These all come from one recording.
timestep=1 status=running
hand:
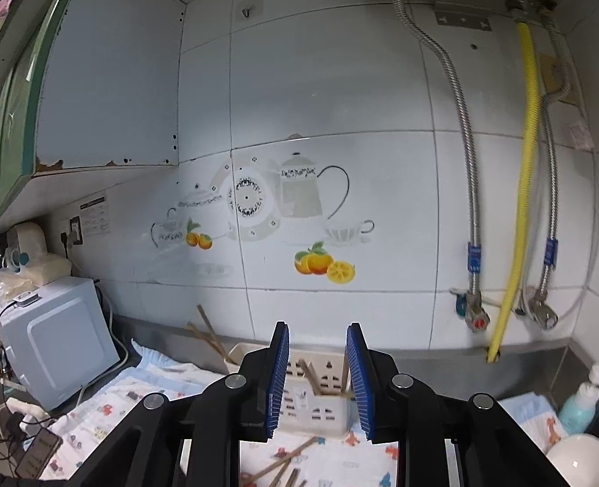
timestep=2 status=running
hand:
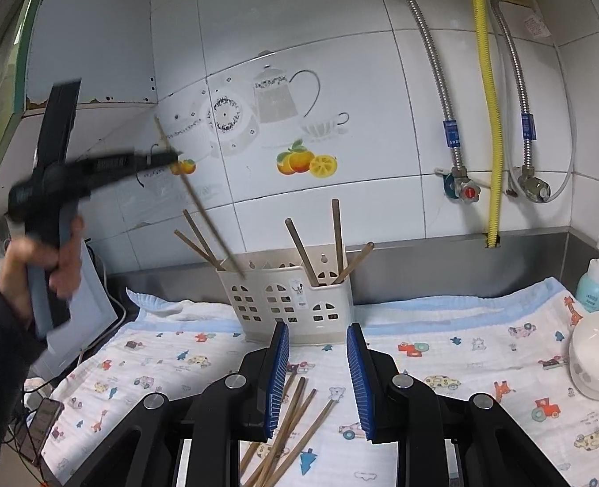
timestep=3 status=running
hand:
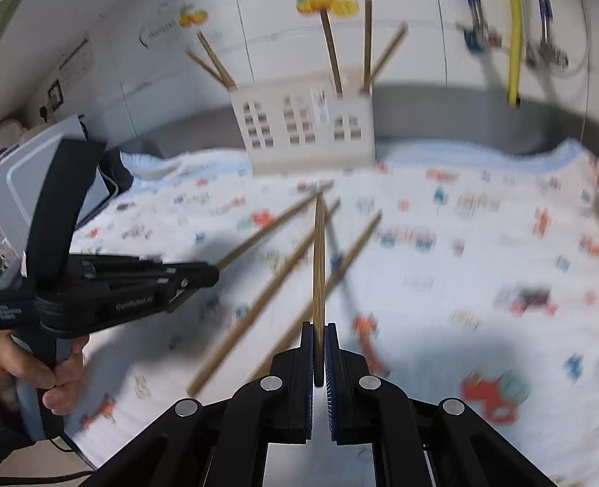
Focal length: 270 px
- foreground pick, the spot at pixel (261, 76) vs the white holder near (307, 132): white holder near (307, 132)
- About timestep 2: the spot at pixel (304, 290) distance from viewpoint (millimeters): 371
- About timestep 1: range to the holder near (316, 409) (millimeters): 355
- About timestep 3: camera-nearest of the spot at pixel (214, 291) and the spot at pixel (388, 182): spot at pixel (214, 291)
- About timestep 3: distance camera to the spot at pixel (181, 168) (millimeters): 507
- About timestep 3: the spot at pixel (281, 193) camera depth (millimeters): 346
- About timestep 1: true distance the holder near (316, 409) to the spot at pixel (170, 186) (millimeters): 485
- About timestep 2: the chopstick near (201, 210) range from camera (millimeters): 508
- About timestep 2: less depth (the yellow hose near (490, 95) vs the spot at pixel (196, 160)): yellow hose near (490, 95)
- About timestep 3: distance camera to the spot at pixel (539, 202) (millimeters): 236
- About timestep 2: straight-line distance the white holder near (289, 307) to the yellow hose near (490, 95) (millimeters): 435
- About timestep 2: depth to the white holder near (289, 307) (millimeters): 389
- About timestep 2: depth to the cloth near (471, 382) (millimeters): 255
